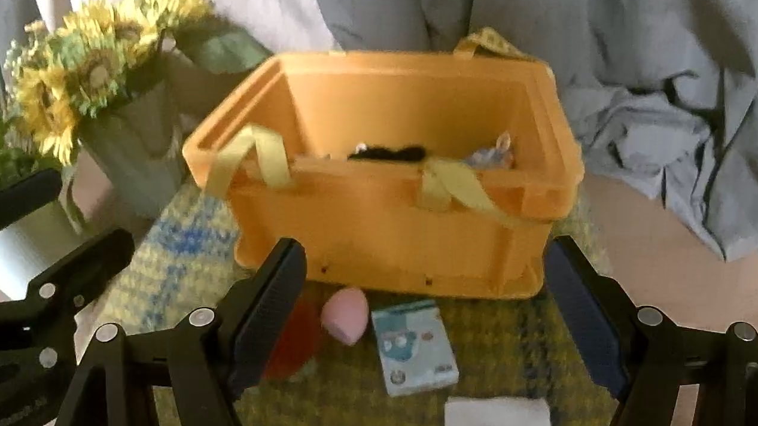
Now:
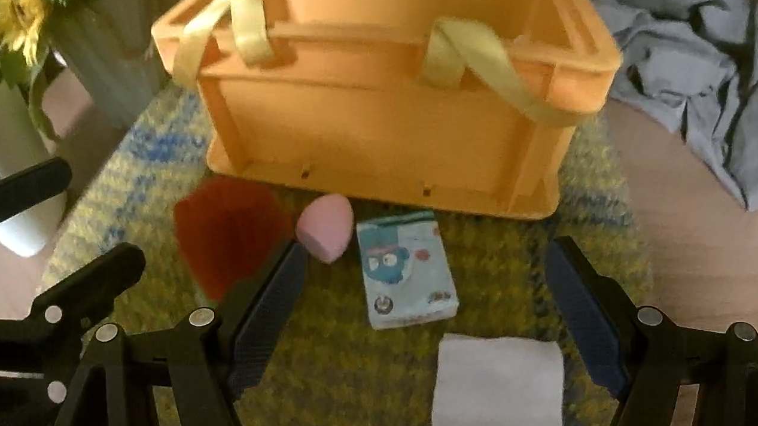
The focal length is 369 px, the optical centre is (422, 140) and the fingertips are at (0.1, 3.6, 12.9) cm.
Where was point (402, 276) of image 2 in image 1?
[412, 354]
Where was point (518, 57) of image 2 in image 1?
[493, 186]
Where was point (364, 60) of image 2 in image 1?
[370, 189]
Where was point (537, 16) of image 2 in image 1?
[519, 115]
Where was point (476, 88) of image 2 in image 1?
[462, 210]
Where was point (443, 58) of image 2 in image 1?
[434, 191]
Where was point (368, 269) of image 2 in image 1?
[383, 350]
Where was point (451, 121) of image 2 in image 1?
[445, 229]
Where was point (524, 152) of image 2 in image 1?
[508, 248]
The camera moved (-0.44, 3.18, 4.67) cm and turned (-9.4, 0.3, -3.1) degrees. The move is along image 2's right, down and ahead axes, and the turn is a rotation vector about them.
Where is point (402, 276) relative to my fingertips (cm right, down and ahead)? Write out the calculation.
In image 1: (412, 354)
Lens distortion: too large to triangulate
Depth ≈ 19.9 cm
Right of the camera ≈ -1.1 cm
Down from the camera ≈ 7.7 cm
Offset = (right, down, depth) - fingertips = (-1.1, 7.7, 19.9) - (0.1, 3.6, 12.9) = (-1.2, 4.1, 7.0) cm
If I closed now, would that point be between the fingertips? no
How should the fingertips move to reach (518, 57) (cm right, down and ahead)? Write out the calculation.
In image 1: (493, 186)
Lens distortion: small
With the camera's turn undone = (493, 186) rotated by (9.4, -0.3, 3.1) degrees = (490, 129)
Shift in y = 129 - 57 = 72 px
Pixels from centre = 129 - 140 = -11 px
Depth = (focal length × move down - pixels from centre × move ahead) / shift = (369 × 3.18 - (-11) × 4.67) / 72 = (1173.42 - (-51.37)) / 72 = 1224.79 / 72 = 17.0 cm
Right of the camera ≈ 4.6 cm
Down from the camera ≈ -3.9 cm
Offset = (right, down, depth) - fingertips = (4.6, -3.9, 17.0) - (0.1, 3.6, 12.9) = (4.5, -7.5, 4.1) cm
If I closed now, would that point be between the fingertips? no
